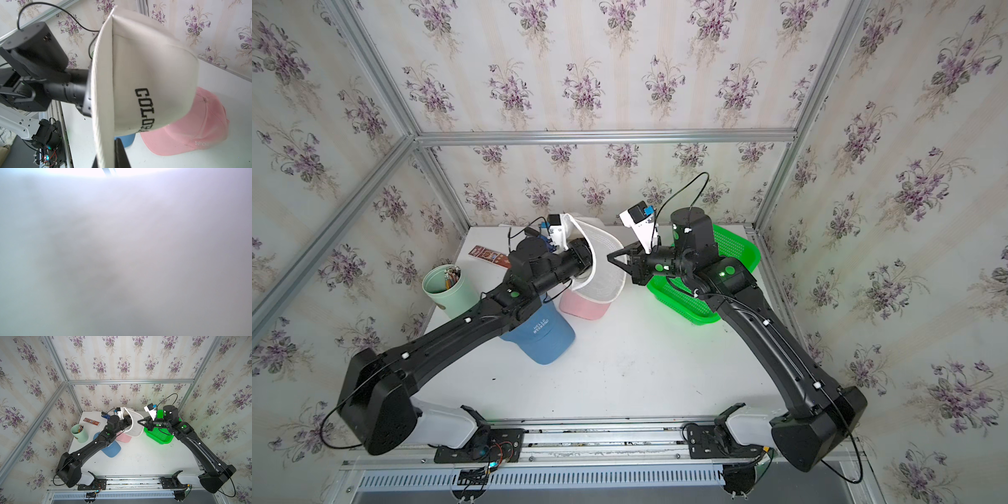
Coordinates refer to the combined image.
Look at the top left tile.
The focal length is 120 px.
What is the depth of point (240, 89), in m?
0.432
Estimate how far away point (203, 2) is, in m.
0.477
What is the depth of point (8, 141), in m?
0.629
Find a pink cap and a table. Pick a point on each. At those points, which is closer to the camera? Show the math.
Pink cap: pixel (196, 127), depth ≈ 33.6 cm
Table: pixel (242, 117), depth ≈ 38.0 cm
Depths: 33.6 < 38.0
Closer to the camera: pink cap
